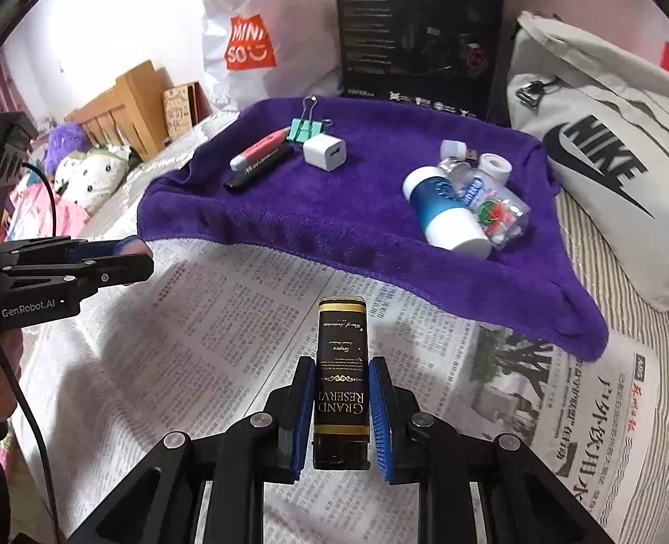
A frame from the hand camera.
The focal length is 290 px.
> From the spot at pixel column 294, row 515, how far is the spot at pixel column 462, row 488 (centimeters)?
10.4 centimeters
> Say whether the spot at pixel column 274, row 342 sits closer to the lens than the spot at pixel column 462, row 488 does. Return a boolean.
False
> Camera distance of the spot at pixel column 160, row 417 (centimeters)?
13.7 centimeters
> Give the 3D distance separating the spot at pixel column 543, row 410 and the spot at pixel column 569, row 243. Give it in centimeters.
15.6 centimeters
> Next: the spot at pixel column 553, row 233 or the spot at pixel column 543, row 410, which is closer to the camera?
The spot at pixel column 543, row 410
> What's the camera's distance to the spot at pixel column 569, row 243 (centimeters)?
19.1 centimeters
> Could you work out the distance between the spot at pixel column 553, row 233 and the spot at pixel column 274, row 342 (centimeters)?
20.2 centimeters
